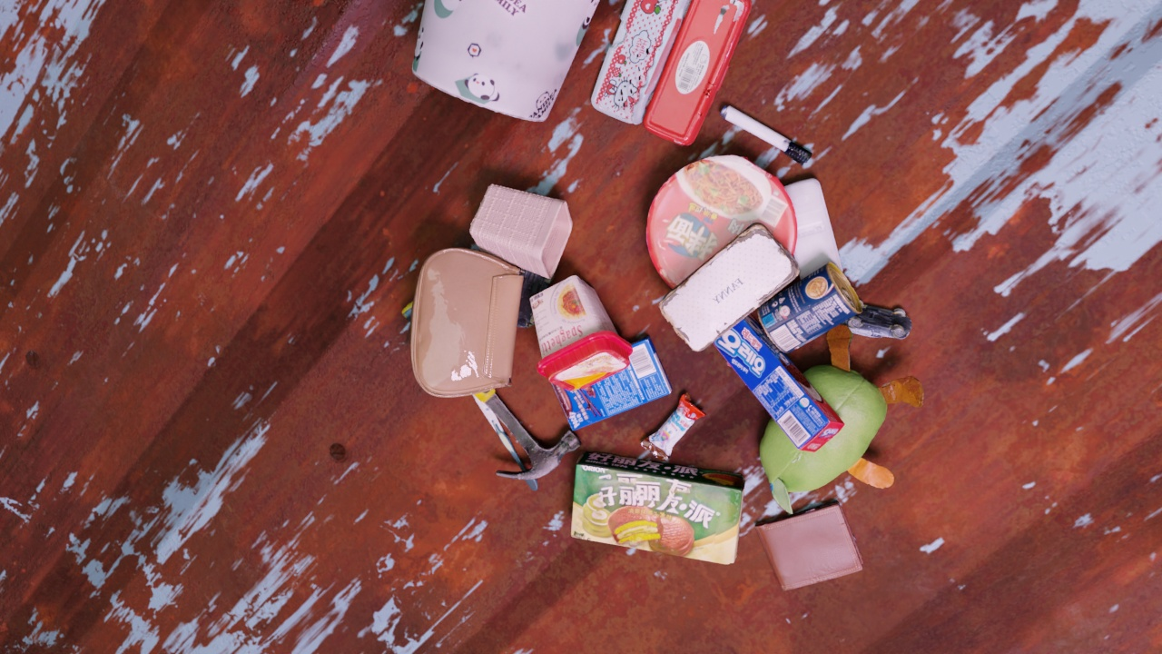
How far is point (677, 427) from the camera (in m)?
1.17
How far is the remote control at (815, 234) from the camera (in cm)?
108.9
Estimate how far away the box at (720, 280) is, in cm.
104.9
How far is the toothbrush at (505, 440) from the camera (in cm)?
125.2
